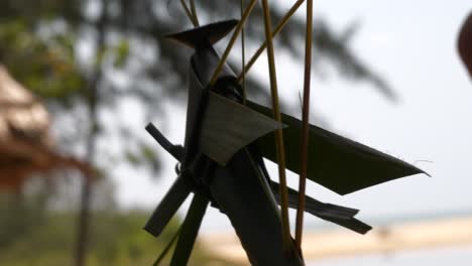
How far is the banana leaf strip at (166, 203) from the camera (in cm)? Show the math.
Edges: (188, 177), (149, 233)
Physical size ≈ 4.1 cm
Size in pixels = √((188 − 149)² + (233 − 177)²) = 68 px
Focal length ≈ 1610 px
Distance = focal length × physical size / size in pixels = 1610 × 4.1 / 68 = 97.1 cm
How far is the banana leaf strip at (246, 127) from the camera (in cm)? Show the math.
Edges: (209, 92), (282, 128)
Physical size ≈ 4.7 cm
Size in pixels = √((282 − 209)² + (128 − 92)²) = 81 px
Distance = focal length × physical size / size in pixels = 1610 × 4.7 / 81 = 93.4 cm
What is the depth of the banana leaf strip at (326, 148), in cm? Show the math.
Edges: (245, 101), (427, 174)
Physical size ≈ 11.7 cm
Size in pixels = √((427 − 245)² + (174 − 101)²) = 196 px
Distance = focal length × physical size / size in pixels = 1610 × 11.7 / 196 = 96.1 cm
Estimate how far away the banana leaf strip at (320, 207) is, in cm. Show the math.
Edges: (272, 191), (372, 228)
Physical size ≈ 6.4 cm
Size in pixels = √((372 − 272)² + (228 − 191)²) = 107 px
Distance = focal length × physical size / size in pixels = 1610 × 6.4 / 107 = 96.3 cm
